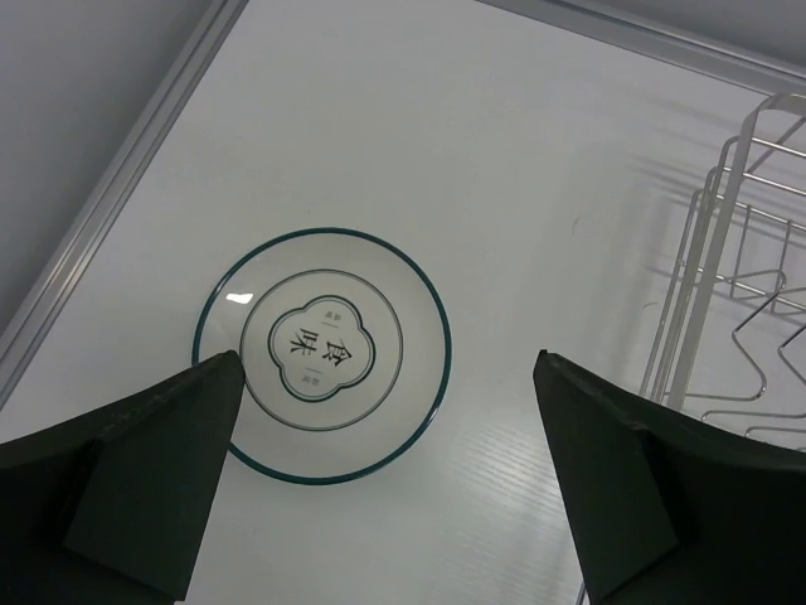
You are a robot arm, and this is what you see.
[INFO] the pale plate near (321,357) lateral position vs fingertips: left: 5.5 centimeters
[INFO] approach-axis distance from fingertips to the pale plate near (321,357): 12.0 centimeters
